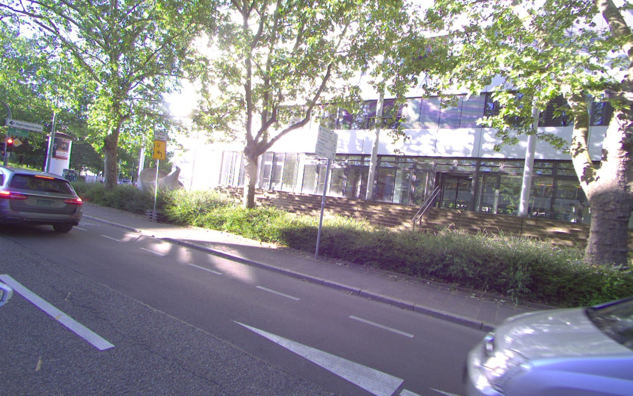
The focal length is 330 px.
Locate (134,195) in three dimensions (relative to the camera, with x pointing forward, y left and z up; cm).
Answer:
(1456, 821, 47)

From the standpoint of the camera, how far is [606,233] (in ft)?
21.8

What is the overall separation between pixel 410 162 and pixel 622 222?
1770 cm

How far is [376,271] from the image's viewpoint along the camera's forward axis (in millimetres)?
8448

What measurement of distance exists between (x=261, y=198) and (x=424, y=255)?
550 inches

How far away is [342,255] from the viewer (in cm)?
912

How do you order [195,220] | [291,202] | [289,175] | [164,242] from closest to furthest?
[164,242] → [195,220] → [291,202] → [289,175]

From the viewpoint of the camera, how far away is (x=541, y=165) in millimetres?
21550

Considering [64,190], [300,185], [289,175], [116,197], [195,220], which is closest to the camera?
[64,190]

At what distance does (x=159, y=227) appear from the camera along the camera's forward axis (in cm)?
1179

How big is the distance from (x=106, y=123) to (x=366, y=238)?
1584 cm

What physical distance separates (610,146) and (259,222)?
30.5ft

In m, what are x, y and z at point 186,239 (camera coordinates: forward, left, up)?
(9.97, 4.04, -0.96)

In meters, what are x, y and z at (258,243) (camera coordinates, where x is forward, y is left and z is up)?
(10.60, 1.93, -1.16)

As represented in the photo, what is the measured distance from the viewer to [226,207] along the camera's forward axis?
531 inches

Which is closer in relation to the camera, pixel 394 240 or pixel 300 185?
pixel 394 240

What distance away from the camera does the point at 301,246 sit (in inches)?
388

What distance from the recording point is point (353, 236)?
377 inches

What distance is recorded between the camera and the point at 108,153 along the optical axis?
55.5 ft

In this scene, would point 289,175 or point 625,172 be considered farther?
point 289,175

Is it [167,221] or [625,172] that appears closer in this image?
[625,172]

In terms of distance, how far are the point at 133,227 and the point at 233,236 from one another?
345cm

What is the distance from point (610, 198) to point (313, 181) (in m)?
21.2
